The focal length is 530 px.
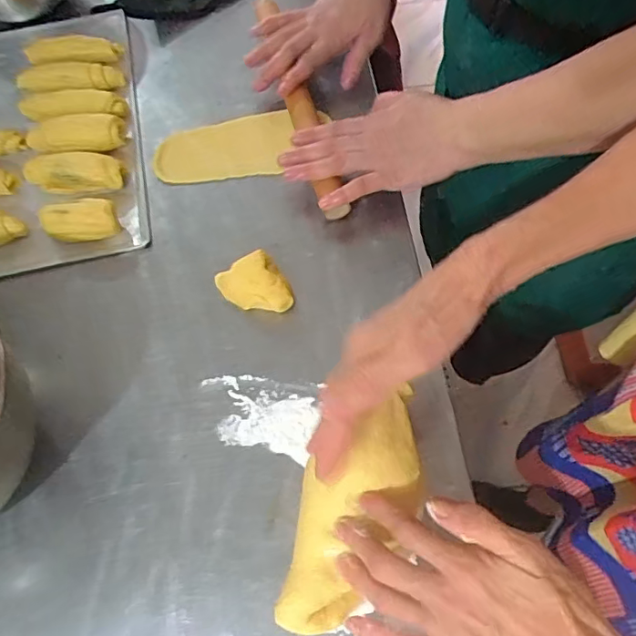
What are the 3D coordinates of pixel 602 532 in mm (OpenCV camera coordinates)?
(282, 212, 526)

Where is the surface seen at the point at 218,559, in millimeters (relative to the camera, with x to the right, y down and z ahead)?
(-73, 178, 391)

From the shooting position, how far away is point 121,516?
1.344ft

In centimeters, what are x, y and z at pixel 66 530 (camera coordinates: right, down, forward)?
(-19.3, 16.3, 40.6)

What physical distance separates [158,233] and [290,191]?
13.8 centimetres

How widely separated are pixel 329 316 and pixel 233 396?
0.359ft

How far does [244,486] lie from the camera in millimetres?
416

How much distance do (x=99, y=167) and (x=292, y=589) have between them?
16.23 inches

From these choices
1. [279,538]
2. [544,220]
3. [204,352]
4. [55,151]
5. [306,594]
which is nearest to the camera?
[544,220]

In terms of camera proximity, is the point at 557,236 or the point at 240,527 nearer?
the point at 557,236

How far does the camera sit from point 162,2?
62.7 centimetres

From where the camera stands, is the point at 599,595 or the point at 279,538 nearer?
the point at 279,538

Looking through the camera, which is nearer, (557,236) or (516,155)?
(557,236)

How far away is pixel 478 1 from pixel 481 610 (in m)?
0.467

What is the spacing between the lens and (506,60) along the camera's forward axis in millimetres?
458

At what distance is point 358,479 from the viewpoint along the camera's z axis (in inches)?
13.96

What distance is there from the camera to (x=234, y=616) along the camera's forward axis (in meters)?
0.377

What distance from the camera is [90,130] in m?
0.542

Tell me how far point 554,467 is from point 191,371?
449 millimetres

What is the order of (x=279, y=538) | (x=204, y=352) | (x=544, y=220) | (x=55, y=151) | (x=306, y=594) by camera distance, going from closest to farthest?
(x=544, y=220) < (x=306, y=594) < (x=279, y=538) < (x=204, y=352) < (x=55, y=151)

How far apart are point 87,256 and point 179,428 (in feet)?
0.642

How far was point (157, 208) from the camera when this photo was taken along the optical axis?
52.4cm

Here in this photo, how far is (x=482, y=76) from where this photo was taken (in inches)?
18.85
